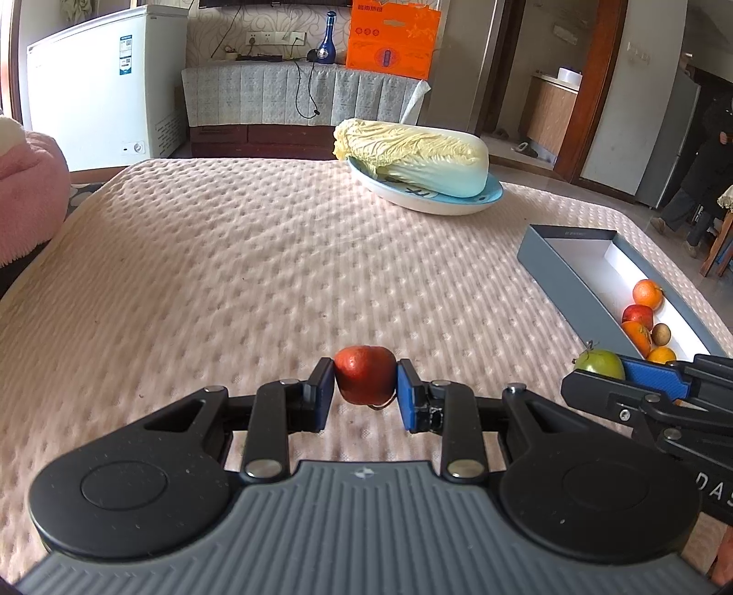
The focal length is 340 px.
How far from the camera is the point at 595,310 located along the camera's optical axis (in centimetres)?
23.7

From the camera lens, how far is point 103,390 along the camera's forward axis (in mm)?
158

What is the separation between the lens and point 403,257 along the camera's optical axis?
0.313 meters

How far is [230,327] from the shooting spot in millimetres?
221

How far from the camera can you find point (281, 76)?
1377mm

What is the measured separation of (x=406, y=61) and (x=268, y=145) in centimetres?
81.6

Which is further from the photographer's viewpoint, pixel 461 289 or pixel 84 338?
pixel 461 289

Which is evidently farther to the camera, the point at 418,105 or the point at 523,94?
the point at 523,94

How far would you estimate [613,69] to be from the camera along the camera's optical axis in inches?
64.77

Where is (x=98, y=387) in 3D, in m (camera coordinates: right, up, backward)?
(-0.167, -0.063, -0.159)

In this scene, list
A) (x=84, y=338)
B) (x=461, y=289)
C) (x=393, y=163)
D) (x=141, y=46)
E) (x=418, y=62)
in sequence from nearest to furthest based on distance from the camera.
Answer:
(x=84, y=338)
(x=461, y=289)
(x=393, y=163)
(x=141, y=46)
(x=418, y=62)

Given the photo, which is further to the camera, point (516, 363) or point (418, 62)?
point (418, 62)

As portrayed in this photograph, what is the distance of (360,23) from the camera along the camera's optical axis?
1.241 metres

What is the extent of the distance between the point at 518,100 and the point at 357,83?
96.78 inches

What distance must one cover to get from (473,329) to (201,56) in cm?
219.2

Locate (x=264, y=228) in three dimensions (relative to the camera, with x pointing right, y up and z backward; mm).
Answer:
(-98, 57, -319)

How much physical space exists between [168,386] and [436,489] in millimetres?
182

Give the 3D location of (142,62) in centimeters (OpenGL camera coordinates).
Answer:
(-99.0, 99.7, -102.4)

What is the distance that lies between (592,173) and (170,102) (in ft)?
10.039

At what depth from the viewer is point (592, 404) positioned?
12.5 cm

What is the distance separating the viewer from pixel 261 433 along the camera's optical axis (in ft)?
0.235

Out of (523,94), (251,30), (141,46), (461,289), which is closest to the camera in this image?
(461,289)

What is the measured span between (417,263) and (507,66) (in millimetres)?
3540
